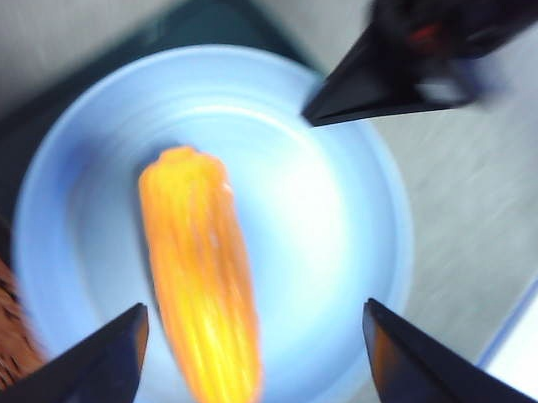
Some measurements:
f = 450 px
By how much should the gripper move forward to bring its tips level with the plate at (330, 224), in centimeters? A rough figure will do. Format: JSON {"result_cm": 19}
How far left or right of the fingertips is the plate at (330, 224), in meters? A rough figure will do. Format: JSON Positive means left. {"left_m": -0.05}
